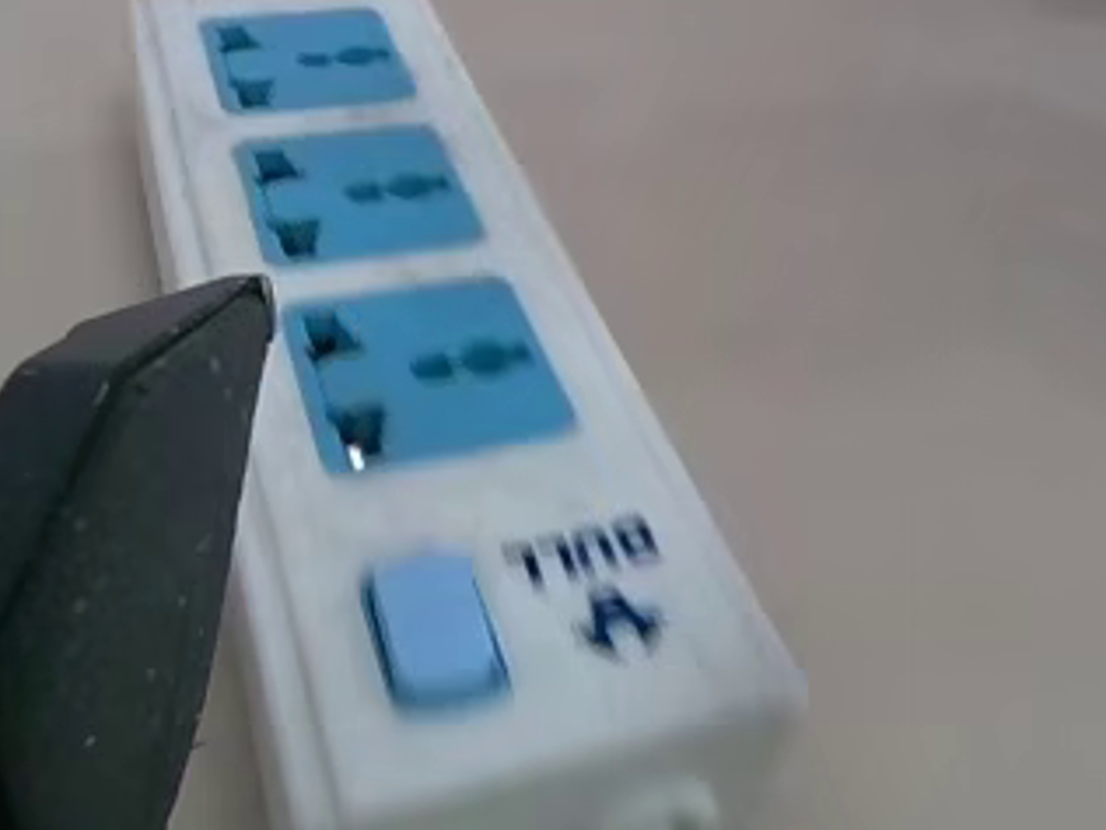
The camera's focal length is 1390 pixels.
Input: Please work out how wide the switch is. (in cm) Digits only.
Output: 1.3
